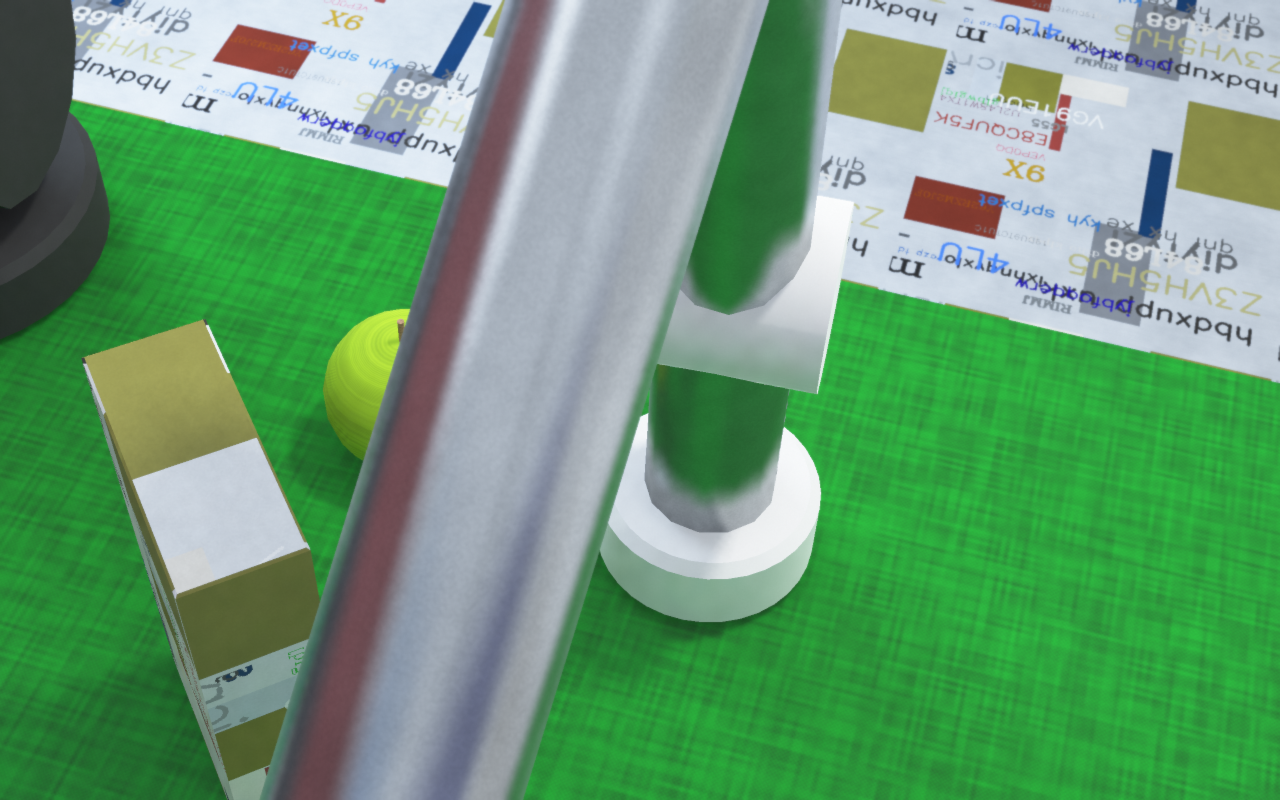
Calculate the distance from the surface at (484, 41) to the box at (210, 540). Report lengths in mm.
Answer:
1410 millimetres
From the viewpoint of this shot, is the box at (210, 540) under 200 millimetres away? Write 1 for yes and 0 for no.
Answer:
0
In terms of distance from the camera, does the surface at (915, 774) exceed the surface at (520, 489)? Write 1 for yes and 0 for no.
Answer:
1
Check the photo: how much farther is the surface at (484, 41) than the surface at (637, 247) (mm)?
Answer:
1505 millimetres
